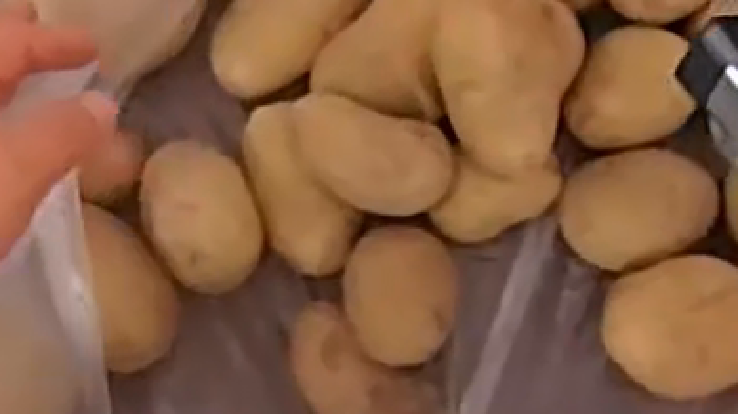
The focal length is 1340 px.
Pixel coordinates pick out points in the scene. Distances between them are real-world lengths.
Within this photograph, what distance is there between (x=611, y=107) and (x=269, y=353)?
0.601ft

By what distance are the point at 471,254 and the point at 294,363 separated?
0.090 metres

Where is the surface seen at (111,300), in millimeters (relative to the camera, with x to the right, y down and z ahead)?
(-105, 38, 544)

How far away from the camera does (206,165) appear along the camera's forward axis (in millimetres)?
561

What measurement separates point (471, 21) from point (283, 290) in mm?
155

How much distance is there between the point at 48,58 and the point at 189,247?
0.354ft

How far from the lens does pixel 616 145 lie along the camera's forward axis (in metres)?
0.582

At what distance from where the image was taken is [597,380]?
589 millimetres

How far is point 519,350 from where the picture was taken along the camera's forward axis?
22.99 inches

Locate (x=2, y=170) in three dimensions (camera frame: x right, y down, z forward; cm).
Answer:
(-11.3, -1.1, 40.9)

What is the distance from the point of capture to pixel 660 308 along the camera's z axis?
21.71 inches

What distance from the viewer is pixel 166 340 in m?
0.565

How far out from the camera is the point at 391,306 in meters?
0.547

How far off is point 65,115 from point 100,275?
125mm

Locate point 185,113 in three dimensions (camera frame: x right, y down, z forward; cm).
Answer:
(-8.3, -4.2, 60.5)

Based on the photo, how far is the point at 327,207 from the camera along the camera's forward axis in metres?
0.563

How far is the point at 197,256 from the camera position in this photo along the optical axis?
1.816ft

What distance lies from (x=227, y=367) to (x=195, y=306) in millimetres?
30
